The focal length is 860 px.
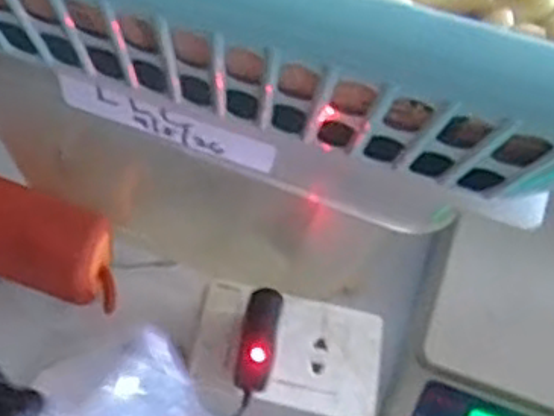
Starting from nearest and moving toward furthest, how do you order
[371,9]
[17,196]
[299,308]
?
[371,9]
[17,196]
[299,308]

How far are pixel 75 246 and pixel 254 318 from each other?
0.397 feet

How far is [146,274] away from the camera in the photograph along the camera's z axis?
0.620 meters

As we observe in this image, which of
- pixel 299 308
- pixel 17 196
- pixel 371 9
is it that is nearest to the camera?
pixel 371 9

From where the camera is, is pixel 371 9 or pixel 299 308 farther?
pixel 299 308

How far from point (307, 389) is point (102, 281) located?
0.155 m

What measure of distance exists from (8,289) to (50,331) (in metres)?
0.045

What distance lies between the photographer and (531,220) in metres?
0.324

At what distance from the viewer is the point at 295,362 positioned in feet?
1.831

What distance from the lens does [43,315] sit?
0.593 metres

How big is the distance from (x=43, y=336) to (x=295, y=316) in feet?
0.582

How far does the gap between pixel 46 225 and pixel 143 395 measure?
13.5cm

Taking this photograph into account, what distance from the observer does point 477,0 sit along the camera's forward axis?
0.273 m

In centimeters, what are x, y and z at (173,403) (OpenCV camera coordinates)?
(-5.6, 10.7, 46.6)

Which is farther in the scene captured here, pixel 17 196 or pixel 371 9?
pixel 17 196

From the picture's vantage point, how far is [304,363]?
1.835 feet

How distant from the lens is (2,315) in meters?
0.591

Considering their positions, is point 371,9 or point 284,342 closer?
point 371,9

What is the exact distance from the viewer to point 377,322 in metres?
0.582

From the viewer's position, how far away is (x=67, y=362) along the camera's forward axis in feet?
1.859

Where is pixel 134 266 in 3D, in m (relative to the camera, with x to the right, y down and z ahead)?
(-0.105, 0.043, 0.626)

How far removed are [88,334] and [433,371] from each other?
233mm

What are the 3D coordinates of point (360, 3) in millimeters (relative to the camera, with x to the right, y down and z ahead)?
(17, -42, 181)
